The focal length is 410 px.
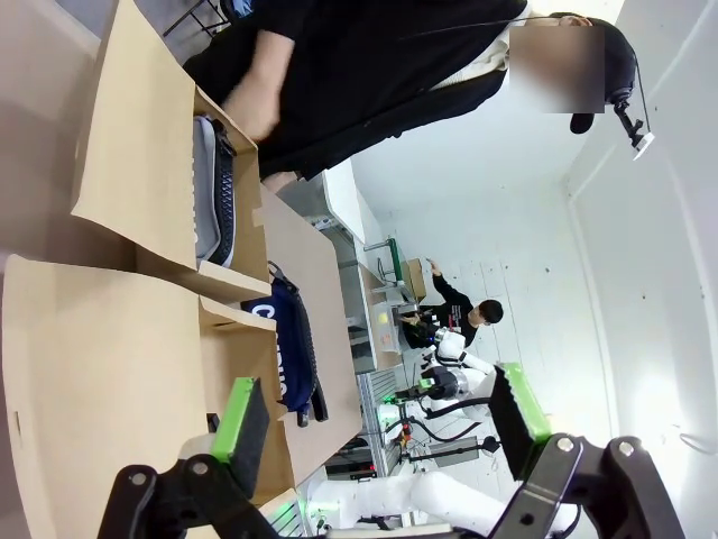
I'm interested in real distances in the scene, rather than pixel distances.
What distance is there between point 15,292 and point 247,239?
0.386 metres

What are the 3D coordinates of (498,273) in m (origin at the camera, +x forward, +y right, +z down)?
(3.367, 1.205, -0.018)

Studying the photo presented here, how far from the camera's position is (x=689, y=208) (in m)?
1.848

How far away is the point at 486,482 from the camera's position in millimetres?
2792

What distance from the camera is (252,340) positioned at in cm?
54.9

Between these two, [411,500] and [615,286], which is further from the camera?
[615,286]

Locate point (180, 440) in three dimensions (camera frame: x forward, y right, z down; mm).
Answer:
(299, -149, 138)

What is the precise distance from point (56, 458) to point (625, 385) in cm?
352.5

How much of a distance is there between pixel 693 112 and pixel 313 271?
7.518ft

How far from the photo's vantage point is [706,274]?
1.763 meters

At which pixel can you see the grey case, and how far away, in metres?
(205, 192), 0.441 metres

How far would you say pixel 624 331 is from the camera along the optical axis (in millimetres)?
2722

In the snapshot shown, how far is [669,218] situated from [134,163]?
9.310ft

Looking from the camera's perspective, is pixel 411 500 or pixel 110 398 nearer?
pixel 110 398

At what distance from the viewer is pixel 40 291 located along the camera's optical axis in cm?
21.4

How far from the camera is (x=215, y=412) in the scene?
1.625 feet

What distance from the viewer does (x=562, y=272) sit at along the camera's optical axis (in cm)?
327.0
